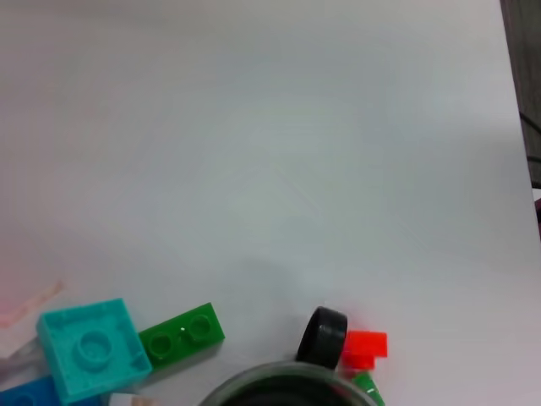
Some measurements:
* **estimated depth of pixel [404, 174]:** 25.2 cm
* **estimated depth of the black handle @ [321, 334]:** 18.5 cm
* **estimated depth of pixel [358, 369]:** 21.2 cm
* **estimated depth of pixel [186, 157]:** 23.8 cm
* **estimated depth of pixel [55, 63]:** 24.4 cm
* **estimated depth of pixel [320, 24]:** 27.5 cm
